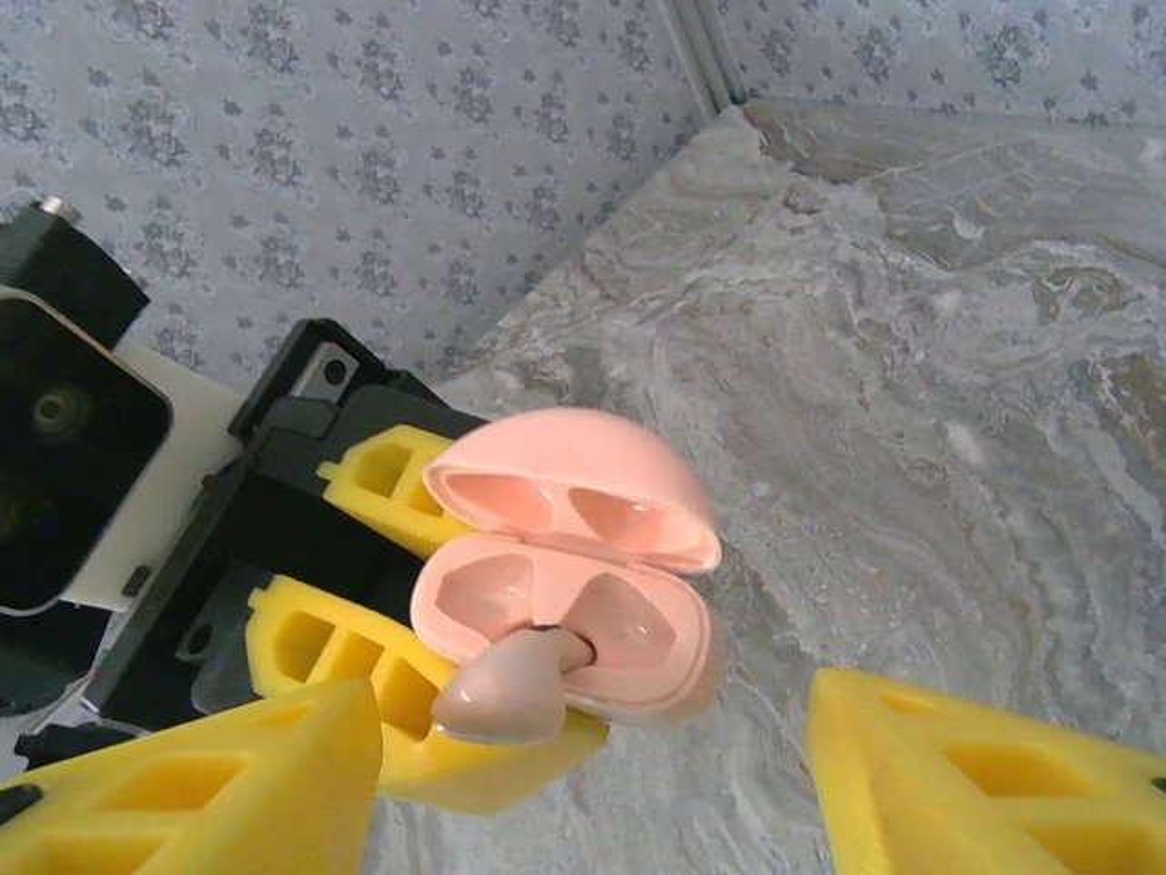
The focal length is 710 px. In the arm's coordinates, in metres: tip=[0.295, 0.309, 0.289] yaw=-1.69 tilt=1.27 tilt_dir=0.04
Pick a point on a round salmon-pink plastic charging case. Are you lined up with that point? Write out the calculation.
Round salmon-pink plastic charging case: at (589, 514)
Spot straight below the gripper: (593, 707)
Error right in the image ≈ 0.004 m
Error up in the image ≈ 0.025 m
Image right, in the arm's axes = (cos(yaw), sin(yaw)) = (cos(-1.69), sin(-1.69)) = (-0.119, -0.993)
Image up, in the arm's axes = (-sin(yaw), cos(yaw)) = (0.993, -0.119)
Move = error right × image right + error up × image up = 0.004 × (-0.119, -0.993) + 0.025 × (0.993, -0.119) = (0.024, -0.007) m
Target = tip + move = (0.295, 0.309) + (0.024, -0.007) = (0.319, 0.302) m
Length of the move = √(0.024² + (-0.007)²) = 0.025 m
Lined up (within 0.02 m)? 0.025 ≥ 0.02, so no
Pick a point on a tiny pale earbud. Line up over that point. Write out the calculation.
Tiny pale earbud: at (503, 697)
Spot straight below the gripper: (593, 707)
Error right in the image ≈ -0.008 m
Error up in the image ≈ -0.001 m
Image right, in the arm's axes = (cos(yaw), sin(yaw)) = (cos(-1.69), sin(-1.69)) = (-0.119, -0.993)
Image up, in the arm's axes = (-sin(yaw), cos(yaw)) = (0.993, -0.119)
Move = error right × image right + error up × image up = -0.008 × (-0.119, -0.993) + (-0.001) × (0.993, -0.119) = (0.000, 0.008) m
Target = tip + move = (0.295, 0.309) + (0.000, 0.008) = (0.295, 0.317) m
Length of the move = √(0.000² + 0.008²) = 0.008 m
Lined up before the move (within 0.02 m)? 0.008 < 0.02, so yes
